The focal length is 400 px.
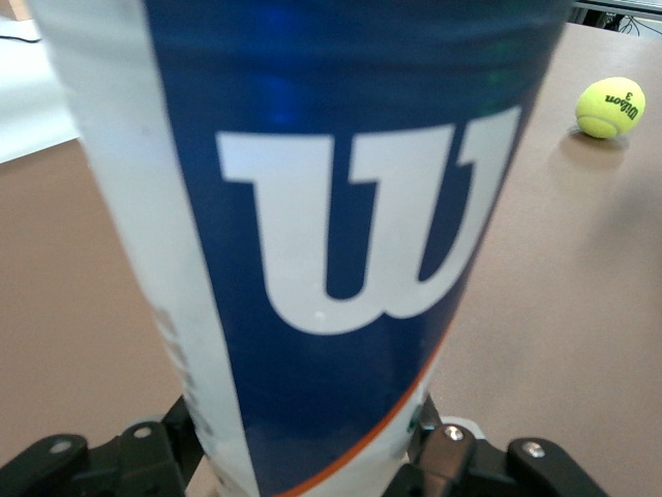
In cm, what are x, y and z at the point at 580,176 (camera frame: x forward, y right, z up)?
(40.8, 25.3, 7.8)

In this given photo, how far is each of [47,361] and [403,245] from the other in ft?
0.798

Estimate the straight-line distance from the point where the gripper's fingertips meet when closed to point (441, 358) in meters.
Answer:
0.106

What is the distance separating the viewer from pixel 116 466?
0.096 metres

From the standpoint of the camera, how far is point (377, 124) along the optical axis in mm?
57

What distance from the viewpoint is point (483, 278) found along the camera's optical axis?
0.961ft

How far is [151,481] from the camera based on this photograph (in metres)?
0.084

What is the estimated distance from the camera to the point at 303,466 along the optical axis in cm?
10.0

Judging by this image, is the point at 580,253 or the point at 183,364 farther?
the point at 580,253

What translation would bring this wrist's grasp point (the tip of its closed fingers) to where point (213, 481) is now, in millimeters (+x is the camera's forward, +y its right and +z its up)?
(21, -46, -45)

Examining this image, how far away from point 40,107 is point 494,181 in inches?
22.80

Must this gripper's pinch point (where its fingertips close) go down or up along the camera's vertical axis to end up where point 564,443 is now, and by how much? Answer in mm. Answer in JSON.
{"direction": "down", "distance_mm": 36}

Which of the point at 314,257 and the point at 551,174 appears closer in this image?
the point at 314,257

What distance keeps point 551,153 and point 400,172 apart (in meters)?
0.456

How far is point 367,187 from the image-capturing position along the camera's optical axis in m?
0.062

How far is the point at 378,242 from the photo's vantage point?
0.222 ft

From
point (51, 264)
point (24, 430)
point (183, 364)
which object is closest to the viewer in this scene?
point (183, 364)

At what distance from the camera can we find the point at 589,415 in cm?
21.7

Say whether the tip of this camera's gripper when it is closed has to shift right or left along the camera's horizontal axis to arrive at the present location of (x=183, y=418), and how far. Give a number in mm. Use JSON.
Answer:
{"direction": "left", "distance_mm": 37}

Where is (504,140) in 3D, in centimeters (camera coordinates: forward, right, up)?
(7.2, 3.1, 2.0)

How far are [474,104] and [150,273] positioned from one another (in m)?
0.063

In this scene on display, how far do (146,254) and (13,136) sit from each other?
48.1cm

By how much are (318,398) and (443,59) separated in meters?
0.068

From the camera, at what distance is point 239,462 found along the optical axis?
10.5 centimetres

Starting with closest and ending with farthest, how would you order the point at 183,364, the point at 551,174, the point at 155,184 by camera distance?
the point at 155,184, the point at 183,364, the point at 551,174

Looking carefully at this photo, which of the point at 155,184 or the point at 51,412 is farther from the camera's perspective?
the point at 51,412

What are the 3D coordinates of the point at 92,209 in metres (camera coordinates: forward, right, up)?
(0.332, -0.202, 0.036)
